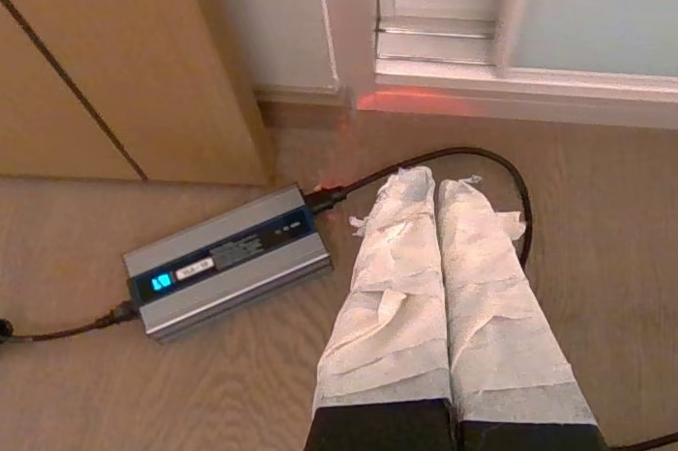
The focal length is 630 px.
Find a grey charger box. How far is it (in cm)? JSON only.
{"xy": [249, 252], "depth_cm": 74.3}
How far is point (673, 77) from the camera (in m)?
0.79
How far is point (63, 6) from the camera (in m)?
0.53
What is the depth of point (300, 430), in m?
0.71
